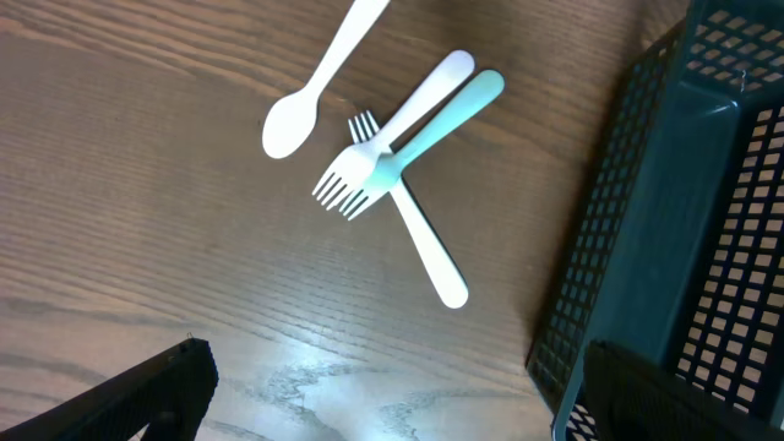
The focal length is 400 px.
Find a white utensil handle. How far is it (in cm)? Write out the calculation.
Position in the image: (447, 281)
Edges: (398, 182), (461, 307)
Size in pixels = √((461 − 398)² + (307 − 182)²) = 140 px
Real size ≈ 10.7 cm
Distance from the camera = focal length × real size / size in pixels = 400 × 10.7 / 140 = 30.6 cm
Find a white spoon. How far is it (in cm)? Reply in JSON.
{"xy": [289, 123], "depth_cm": 29.5}
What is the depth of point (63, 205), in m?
0.290
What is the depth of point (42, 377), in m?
0.289
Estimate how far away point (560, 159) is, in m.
0.310
